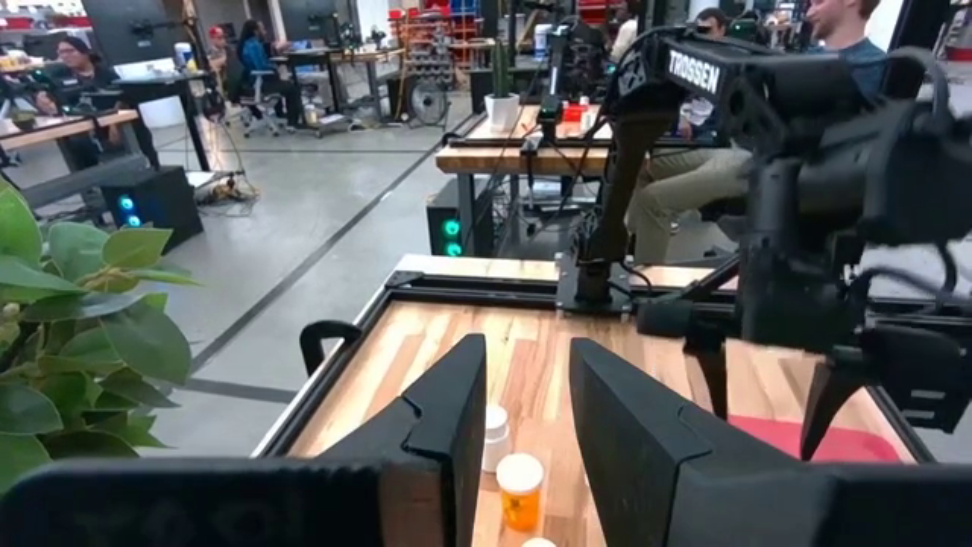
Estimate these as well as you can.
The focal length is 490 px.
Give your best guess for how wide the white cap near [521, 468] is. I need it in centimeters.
Something like 4.5 centimeters.
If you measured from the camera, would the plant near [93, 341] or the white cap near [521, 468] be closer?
The plant, I think.
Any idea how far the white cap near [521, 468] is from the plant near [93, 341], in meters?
I'd say 0.386 meters.
